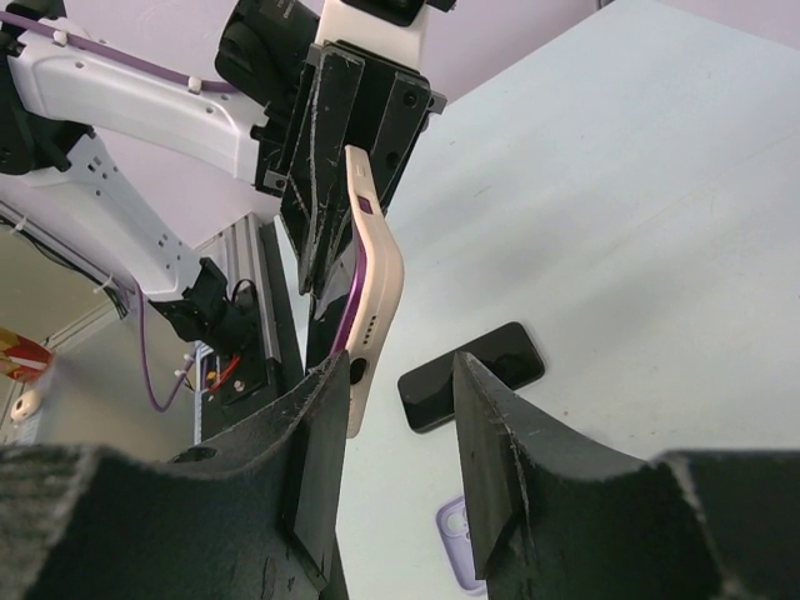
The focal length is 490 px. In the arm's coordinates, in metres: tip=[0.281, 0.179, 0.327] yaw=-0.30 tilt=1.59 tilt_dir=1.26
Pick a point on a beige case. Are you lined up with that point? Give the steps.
Beige case: pixel (381, 293)
Going straight down, the gripper lands at: (571, 570)
Error right in the image ≈ -0.005 m
Error up in the image ≈ 0.024 m
Image right, in the arm's axes = (cos(yaw), sin(yaw)) = (cos(-0.30), sin(-0.30)) = (0.955, -0.296)
Image up, in the arm's axes = (-sin(yaw), cos(yaw)) = (0.296, 0.955)
Move = error right · image right + error up · image up = -0.005 · (0.955, -0.296) + 0.024 · (0.296, 0.955) = (0.002, 0.024) m
Target = tip + move = (0.281, 0.179) + (0.002, 0.024) = (0.283, 0.203) m
Distance to move = √(0.002² + 0.024²) = 0.024 m
Lined up (within 0.02 m)? 0.024 ≥ 0.02, so no
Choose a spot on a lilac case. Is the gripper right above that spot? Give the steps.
Lilac case: pixel (451, 518)
Going straight down, the gripper lands at: (571, 570)
Error right in the image ≈ -0.093 m
Error up in the image ≈ 0.050 m
Image right, in the arm's axes = (cos(yaw), sin(yaw)) = (cos(-0.30), sin(-0.30)) = (0.955, -0.296)
Image up, in the arm's axes = (-sin(yaw), cos(yaw)) = (0.296, 0.955)
Move = error right · image right + error up · image up = -0.093 · (0.955, -0.296) + 0.050 · (0.296, 0.955) = (-0.074, 0.075) m
Target = tip + move = (0.281, 0.179) + (-0.074, 0.075) = (0.207, 0.254) m
Distance to move = √((-0.074)² + 0.075²) = 0.105 m
Lined up (within 0.02 m)? 0.105 ≥ 0.02, so no
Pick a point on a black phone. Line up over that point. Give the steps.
Black phone: pixel (506, 350)
Going straight down, the gripper lands at: (571, 570)
Error right in the image ≈ -0.020 m
Error up in the image ≈ 0.201 m
Image right, in the arm's axes = (cos(yaw), sin(yaw)) = (cos(-0.30), sin(-0.30)) = (0.955, -0.296)
Image up, in the arm's axes = (-sin(yaw), cos(yaw)) = (0.296, 0.955)
Move = error right · image right + error up · image up = -0.020 · (0.955, -0.296) + 0.201 · (0.296, 0.955) = (0.040, 0.198) m
Target = tip + move = (0.281, 0.179) + (0.040, 0.198) = (0.321, 0.377) m
Distance to move = √(0.040² + 0.198²) = 0.202 m
Already lined up (within 0.02 m)? 0.202 ≥ 0.02, so no
